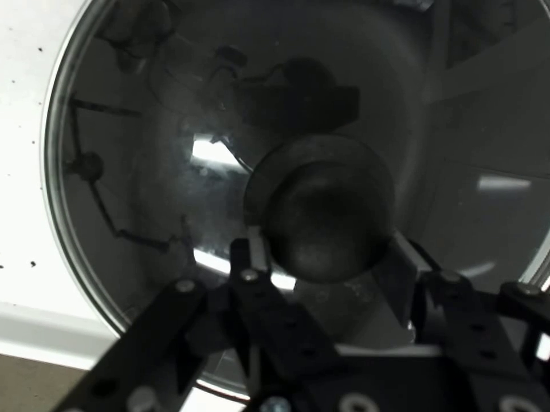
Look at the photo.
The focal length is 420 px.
Tell me how far into the scene the spot at column 352, row 379 sits, measured from the camera. (in cm) 7.9 centimeters
Camera distance of the spot at column 99, row 268? (in cm) 21.6 centimeters
Report the depth value at the black knob. (in cm) 15.6 centimeters
